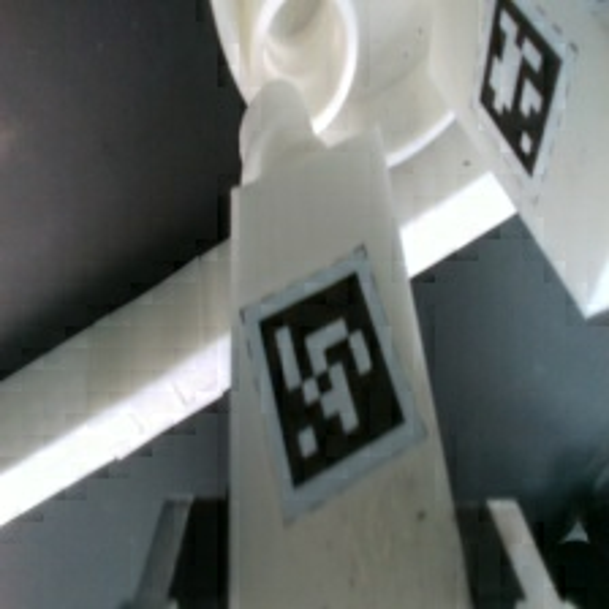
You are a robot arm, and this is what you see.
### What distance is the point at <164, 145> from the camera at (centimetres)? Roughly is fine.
approx. 16 cm

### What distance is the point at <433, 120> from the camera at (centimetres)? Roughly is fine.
approx. 15 cm

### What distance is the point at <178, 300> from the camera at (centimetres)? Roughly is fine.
approx. 19 cm

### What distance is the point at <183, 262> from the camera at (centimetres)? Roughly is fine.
approx. 19 cm

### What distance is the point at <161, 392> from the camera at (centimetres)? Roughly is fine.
approx. 18 cm

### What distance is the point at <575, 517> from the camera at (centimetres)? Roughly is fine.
approx. 49 cm

